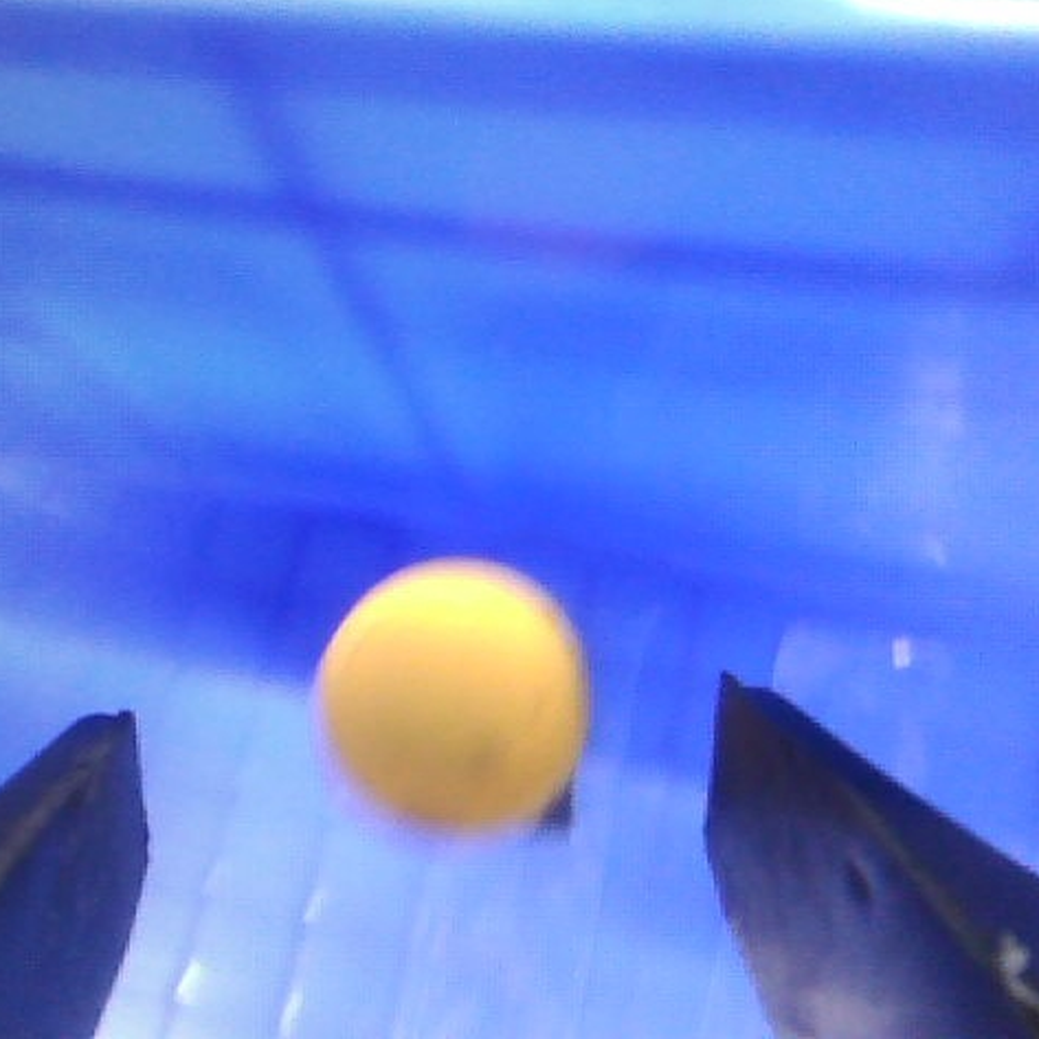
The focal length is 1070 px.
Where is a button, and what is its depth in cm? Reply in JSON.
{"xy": [455, 693], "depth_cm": 13.7}
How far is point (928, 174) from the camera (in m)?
0.09
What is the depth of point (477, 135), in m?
0.10
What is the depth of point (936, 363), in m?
0.12
